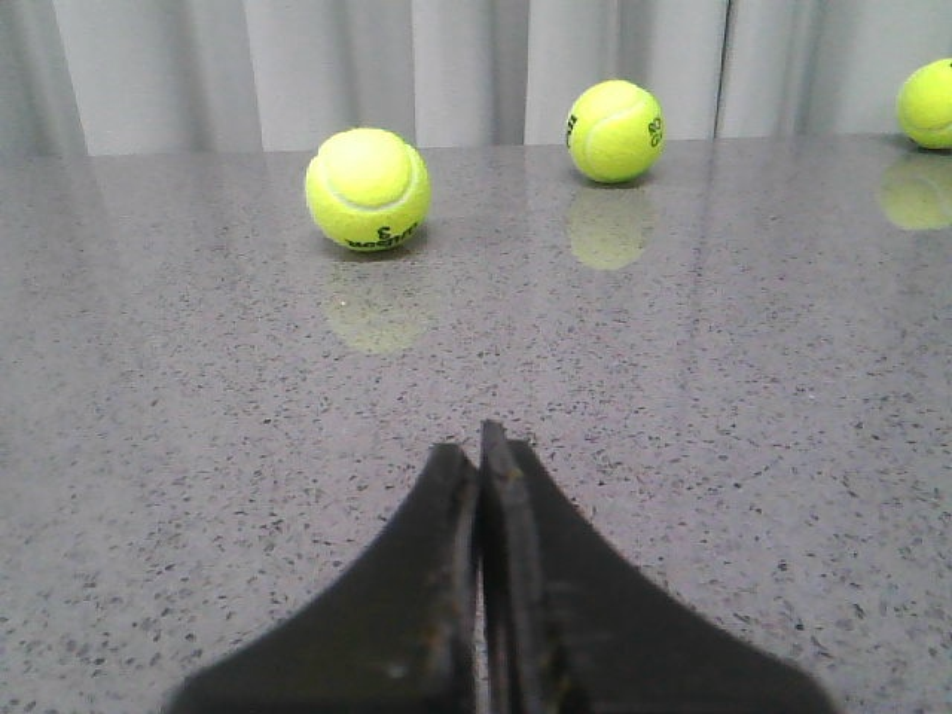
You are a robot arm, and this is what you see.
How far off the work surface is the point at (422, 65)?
67 mm.
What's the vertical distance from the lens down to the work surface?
149 mm.
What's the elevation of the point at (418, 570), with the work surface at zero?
90 mm.
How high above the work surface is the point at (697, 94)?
34 mm.
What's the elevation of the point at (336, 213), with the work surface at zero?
30 mm.
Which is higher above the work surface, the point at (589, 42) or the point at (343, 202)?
The point at (589, 42).
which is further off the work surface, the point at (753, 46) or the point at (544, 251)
The point at (753, 46).
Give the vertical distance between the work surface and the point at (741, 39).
76 mm.
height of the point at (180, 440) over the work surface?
0 mm.
